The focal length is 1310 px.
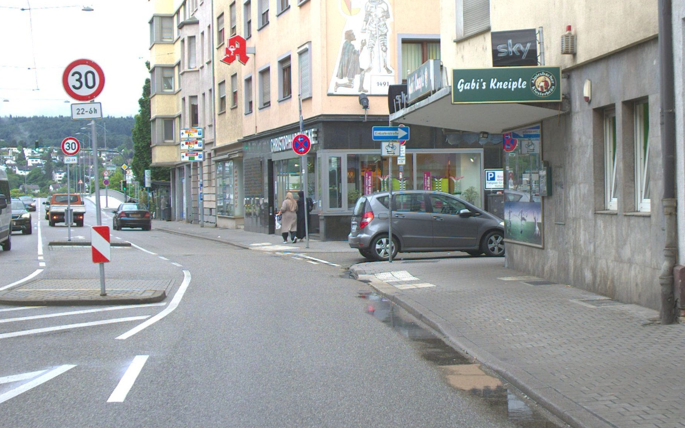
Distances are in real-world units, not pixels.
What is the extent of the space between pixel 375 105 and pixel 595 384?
29560 millimetres

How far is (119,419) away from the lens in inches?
357

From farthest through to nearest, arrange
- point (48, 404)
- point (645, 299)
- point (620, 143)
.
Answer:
point (620, 143) > point (645, 299) > point (48, 404)

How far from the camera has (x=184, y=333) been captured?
14571 millimetres

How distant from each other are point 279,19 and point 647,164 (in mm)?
35126

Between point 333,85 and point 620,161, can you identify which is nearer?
point 620,161

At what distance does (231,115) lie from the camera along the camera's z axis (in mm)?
62007

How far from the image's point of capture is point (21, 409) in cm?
936

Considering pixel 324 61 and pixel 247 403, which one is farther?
pixel 324 61

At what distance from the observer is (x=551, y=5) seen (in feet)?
65.4

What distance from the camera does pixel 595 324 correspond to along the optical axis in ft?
47.4

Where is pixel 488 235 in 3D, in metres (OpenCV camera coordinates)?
(3.32, 0.48, 29.74)

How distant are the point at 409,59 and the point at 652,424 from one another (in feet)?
106

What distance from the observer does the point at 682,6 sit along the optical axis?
13847 mm

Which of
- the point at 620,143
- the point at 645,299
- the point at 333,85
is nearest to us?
the point at 645,299

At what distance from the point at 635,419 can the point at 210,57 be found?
62.5 meters

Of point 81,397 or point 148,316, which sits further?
point 148,316

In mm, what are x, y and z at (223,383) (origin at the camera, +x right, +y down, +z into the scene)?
(-968, 1374, 10649)

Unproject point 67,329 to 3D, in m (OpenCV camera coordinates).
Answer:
(-3.12, 1.30, 14.85)

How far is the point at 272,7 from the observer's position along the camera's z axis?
50756 mm

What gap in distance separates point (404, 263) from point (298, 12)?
19334 millimetres

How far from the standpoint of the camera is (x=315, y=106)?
1667 inches

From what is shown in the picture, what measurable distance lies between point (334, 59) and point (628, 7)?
941 inches
